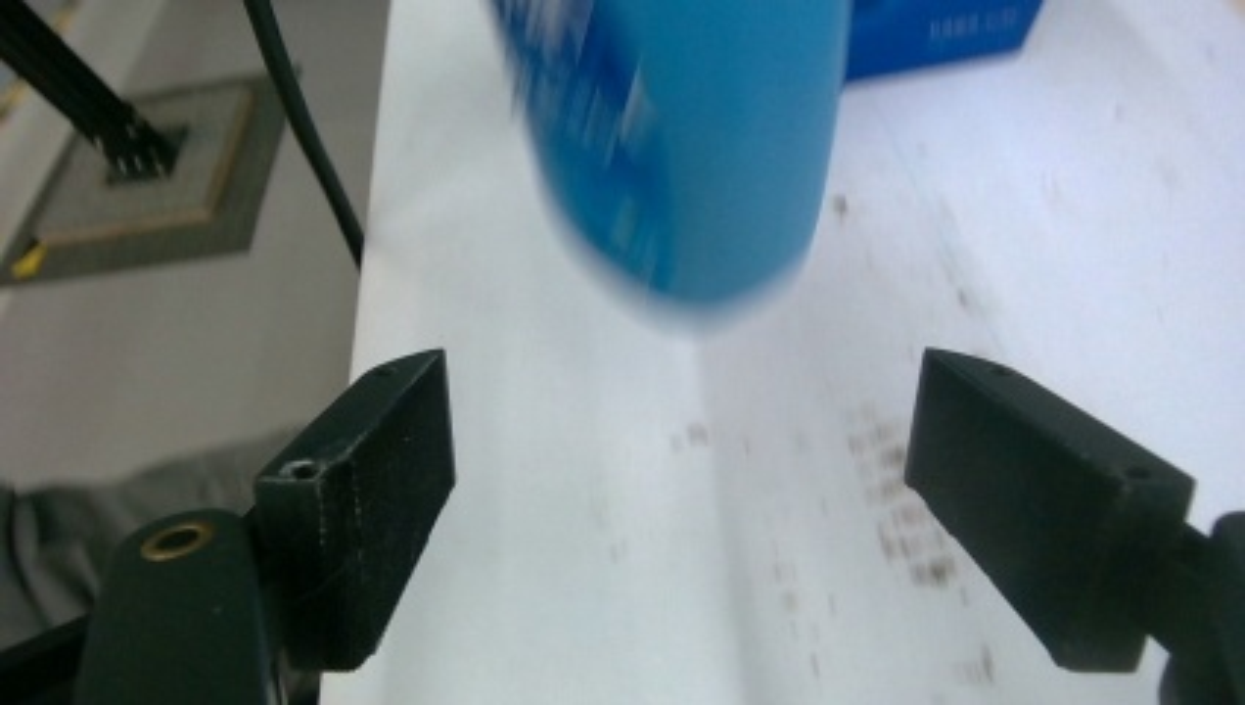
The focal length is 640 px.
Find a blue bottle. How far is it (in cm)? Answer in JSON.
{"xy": [676, 92], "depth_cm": 8.6}
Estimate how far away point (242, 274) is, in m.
1.35
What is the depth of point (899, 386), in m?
0.27
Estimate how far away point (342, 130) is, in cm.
148.9
